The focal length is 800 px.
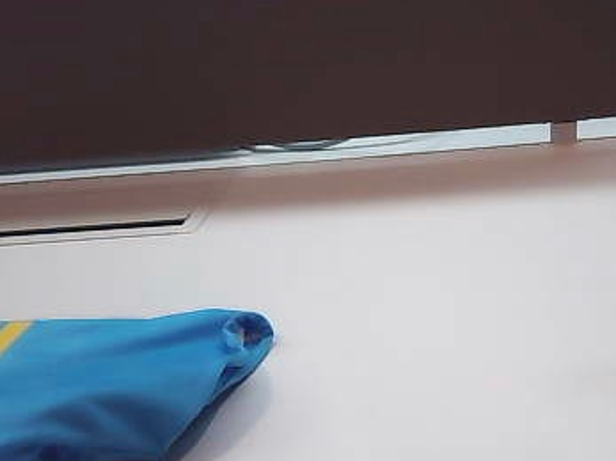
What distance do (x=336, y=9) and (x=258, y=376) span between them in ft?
1.163

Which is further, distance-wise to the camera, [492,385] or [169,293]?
[169,293]

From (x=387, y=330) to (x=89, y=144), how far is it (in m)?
0.411

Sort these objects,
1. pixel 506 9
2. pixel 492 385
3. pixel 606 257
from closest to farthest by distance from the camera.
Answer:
1. pixel 492 385
2. pixel 606 257
3. pixel 506 9

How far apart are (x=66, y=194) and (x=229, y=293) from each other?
29.6 centimetres

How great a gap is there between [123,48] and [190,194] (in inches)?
5.13

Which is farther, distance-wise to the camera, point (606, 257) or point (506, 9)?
point (506, 9)

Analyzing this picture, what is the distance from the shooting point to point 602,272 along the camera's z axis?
490 millimetres

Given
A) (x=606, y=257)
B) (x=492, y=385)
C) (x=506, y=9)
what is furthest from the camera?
(x=506, y=9)

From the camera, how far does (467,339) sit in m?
0.439

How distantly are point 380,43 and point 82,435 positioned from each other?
444mm

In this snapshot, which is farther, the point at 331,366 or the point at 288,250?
the point at 288,250

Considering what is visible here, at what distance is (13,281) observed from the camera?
23.78 inches

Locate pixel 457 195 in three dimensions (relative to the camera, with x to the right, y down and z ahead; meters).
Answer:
(0.119, -0.028, 0.643)

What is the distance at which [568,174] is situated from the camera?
0.657 metres

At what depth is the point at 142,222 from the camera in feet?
2.224

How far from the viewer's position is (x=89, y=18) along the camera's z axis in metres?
0.709

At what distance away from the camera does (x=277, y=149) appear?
0.788 metres

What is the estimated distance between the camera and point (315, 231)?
61.5cm

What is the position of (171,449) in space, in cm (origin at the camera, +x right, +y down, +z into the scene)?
(-6.5, 10.4, 38.7)

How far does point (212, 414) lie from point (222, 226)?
0.261 m

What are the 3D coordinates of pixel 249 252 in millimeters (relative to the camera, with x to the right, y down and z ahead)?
(-42, 16, 596)

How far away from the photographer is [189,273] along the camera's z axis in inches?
22.56
